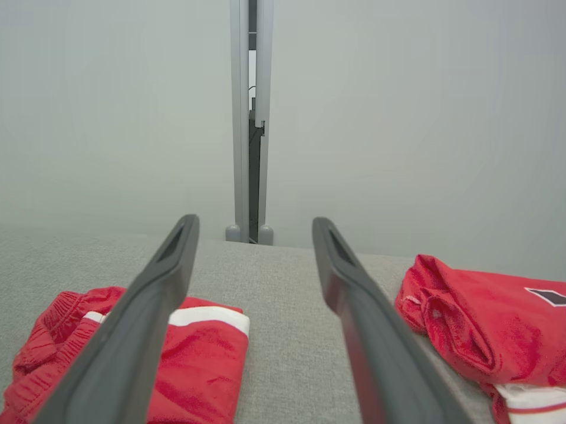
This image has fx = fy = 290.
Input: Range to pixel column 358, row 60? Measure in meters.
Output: I'd estimate 0.579 meters.
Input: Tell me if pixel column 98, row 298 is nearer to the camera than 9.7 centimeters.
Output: no
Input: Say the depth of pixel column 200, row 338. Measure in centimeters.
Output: Estimated at 21.5 centimeters.
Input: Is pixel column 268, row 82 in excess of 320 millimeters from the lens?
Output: yes
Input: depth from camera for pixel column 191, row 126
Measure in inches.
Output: Around 25.3 inches.
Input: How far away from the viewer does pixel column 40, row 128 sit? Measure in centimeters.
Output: It's about 66.0 centimeters away.
